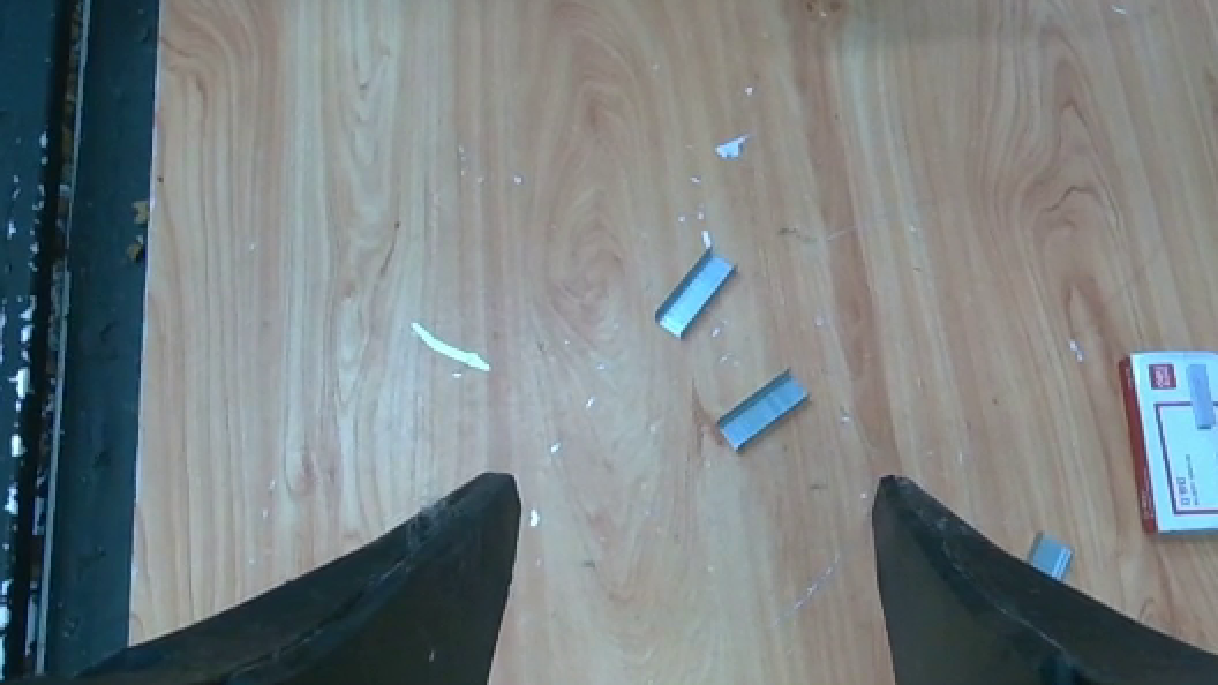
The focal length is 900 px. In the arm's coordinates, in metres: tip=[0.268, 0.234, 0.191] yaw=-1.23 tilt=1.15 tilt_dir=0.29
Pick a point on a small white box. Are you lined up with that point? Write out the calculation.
Small white box: at (1177, 393)
Going straight down, the gripper lands at: (654, 575)
Offset right in the picture ≈ 0.196 m
Offset up in the picture ≈ 0.068 m
Picture right, in the arm's axes = (cos(yaw), sin(yaw)) = (cos(-1.23), sin(-1.23)) = (0.334, -0.942)
Picture up, in the arm's axes = (-sin(yaw), cos(yaw)) = (0.942, 0.334)
Move = offset right * picture right + offset up * picture up = 0.196 * (0.334, -0.942) + 0.068 * (0.942, 0.334) = (0.130, -0.162) m
New position = tip + move = (0.268, 0.234) + (0.130, -0.162) = (0.398, 0.072) m
Distance to move = sqrt(0.130^2 + (-0.162)^2) = 0.208 m
Lined up (within 0.02 m)? 0.208 >= 0.02, so no
